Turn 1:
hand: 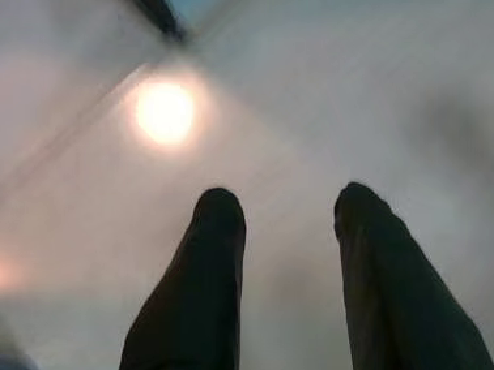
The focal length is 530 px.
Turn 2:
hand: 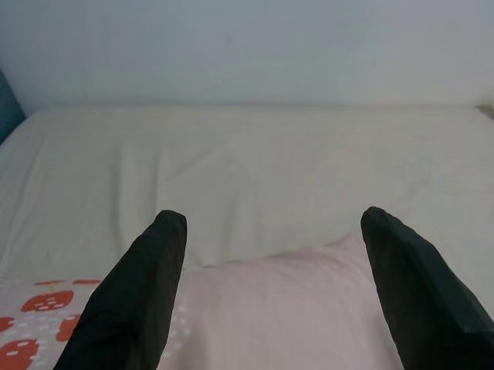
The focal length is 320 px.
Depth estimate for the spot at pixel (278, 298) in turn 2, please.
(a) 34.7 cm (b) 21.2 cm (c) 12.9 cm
a
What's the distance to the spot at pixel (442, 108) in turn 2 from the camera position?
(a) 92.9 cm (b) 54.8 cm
a
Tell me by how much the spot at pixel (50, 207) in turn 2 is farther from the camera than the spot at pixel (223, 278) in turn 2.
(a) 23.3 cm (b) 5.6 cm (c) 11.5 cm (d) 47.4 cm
a
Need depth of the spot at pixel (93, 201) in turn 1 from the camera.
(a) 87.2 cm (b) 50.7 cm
a
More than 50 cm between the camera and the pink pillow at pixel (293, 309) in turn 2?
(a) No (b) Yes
a
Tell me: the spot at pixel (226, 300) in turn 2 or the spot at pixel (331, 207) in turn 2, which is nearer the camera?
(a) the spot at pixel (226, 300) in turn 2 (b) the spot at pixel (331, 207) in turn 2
a
